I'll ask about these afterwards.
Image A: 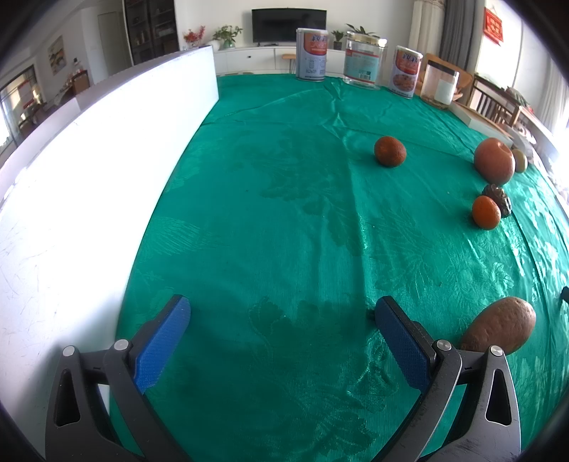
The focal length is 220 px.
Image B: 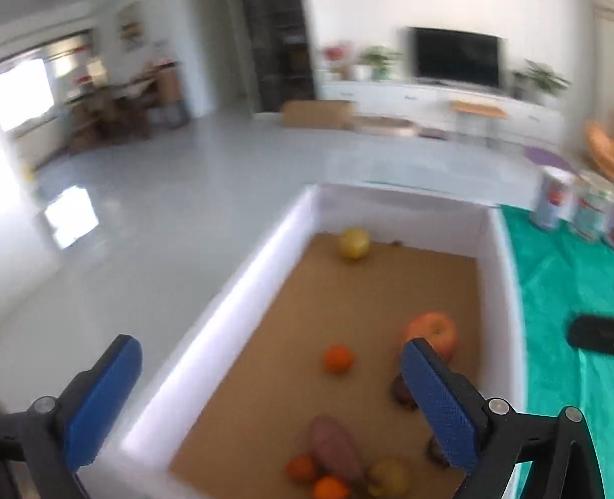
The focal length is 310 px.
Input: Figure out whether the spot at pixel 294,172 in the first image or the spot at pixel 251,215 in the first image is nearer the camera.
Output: spot at pixel 251,215 in the first image
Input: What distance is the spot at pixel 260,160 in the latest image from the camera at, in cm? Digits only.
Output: 228.0
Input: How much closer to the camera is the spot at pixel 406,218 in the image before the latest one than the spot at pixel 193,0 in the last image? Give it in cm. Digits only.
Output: 281.7
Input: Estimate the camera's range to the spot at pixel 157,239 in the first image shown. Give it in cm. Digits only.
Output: 13.9
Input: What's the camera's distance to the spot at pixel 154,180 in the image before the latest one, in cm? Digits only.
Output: 15.4
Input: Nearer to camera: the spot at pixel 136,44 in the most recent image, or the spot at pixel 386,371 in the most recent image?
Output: spot at pixel 386,371 in the most recent image
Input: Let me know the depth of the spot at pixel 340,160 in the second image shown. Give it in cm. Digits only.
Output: 213.2
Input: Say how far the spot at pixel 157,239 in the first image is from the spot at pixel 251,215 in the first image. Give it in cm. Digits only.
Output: 7.1
